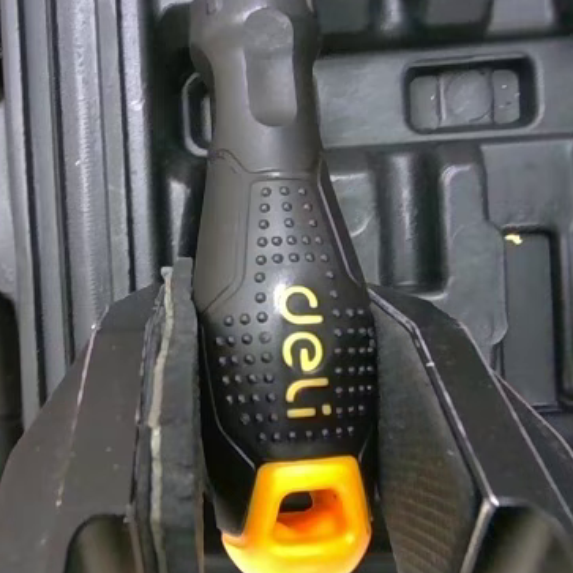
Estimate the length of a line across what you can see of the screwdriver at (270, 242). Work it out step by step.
Real size ≈ 2.0 cm
Edge pixels: (198, 246), (349, 238)
Size in pixels = √((349 − 198)² + (246 − 238)²) = 151 px
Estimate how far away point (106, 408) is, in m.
0.06
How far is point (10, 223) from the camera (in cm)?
11.4
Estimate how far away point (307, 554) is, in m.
0.08
